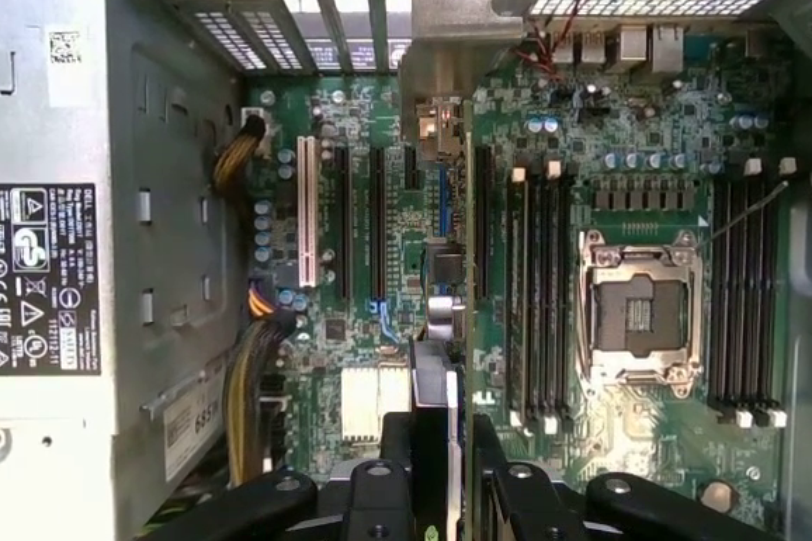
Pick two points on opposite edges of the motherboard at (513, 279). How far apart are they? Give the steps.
Physical size ~ 31.5 cm
Edges: (248, 277), (779, 283)
Apparent size = sqrt((779 - 248)**2 + (283 - 277)**2) = 531 px
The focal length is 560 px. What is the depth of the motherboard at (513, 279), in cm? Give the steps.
Distance = focal length * physical size / apparent size = 560 * 31.5 / 531 = 33.2 cm
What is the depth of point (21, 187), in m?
0.183
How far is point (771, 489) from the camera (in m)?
0.339
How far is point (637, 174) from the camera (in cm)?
32.7
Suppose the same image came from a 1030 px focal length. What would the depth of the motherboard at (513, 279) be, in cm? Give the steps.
Distance = focal length * physical size / apparent size = 1030 * 31.5 / 531 = 61.1 cm
